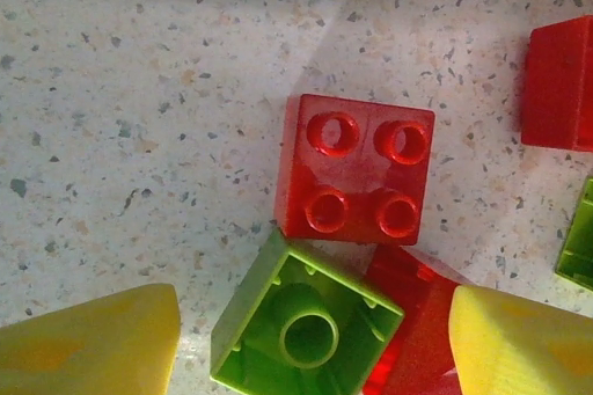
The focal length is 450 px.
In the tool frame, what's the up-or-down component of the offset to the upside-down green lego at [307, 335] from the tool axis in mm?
down: 13
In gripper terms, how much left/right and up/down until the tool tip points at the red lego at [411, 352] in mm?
right: 22, down: 14
